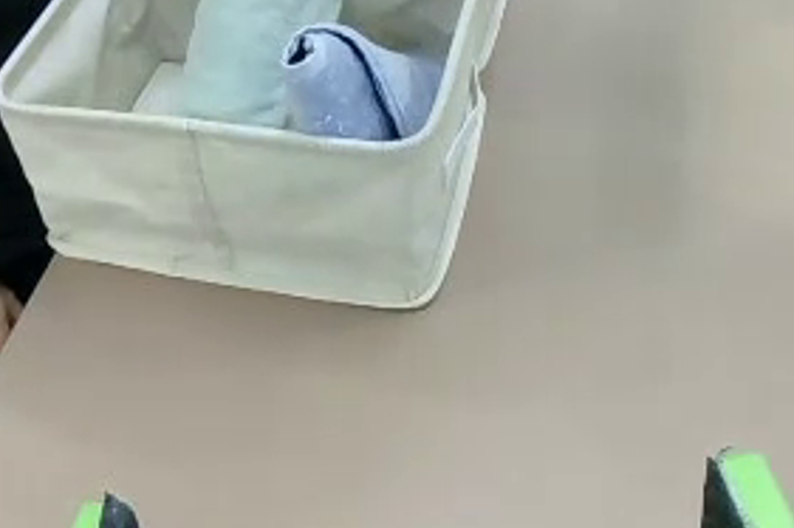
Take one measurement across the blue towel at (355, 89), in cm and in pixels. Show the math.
True size ≈ 5.7 cm
Opposite edges: (340, 135), (372, 41)
Apparent size = sqrt((372 - 340)^2 + (135 - 41)^2) = 99 px
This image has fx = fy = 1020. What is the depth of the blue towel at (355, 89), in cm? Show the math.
Depth = focal length * true size / apparent size = 1020 * 5.7 / 99 = 58.7 cm
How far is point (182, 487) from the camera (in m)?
0.58
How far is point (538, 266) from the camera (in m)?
0.66
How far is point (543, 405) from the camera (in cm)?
58.9
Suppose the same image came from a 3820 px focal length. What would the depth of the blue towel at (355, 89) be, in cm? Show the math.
Depth = focal length * true size / apparent size = 3820 * 5.7 / 99 = 219.9 cm
